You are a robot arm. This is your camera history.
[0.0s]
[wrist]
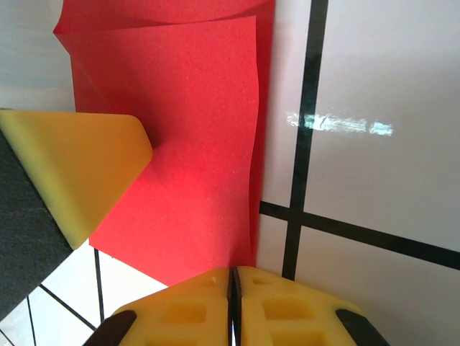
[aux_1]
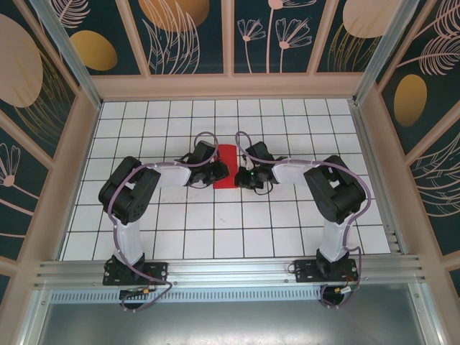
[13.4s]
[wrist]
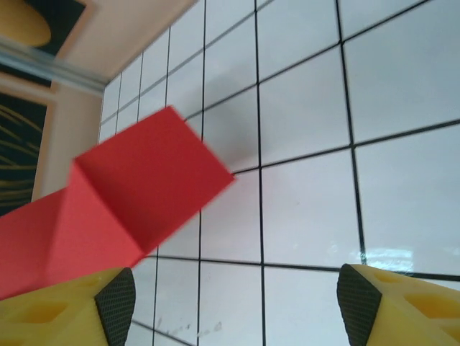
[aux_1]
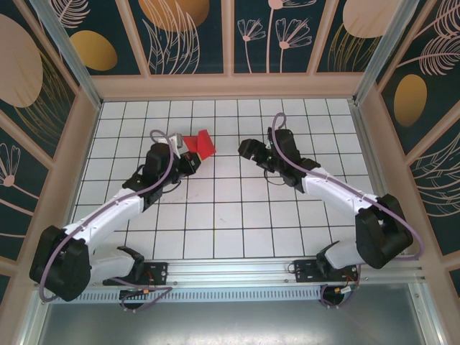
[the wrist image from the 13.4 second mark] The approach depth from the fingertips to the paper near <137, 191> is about twelve centimetres.
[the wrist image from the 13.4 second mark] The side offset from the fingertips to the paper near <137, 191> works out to seven centimetres to the left.
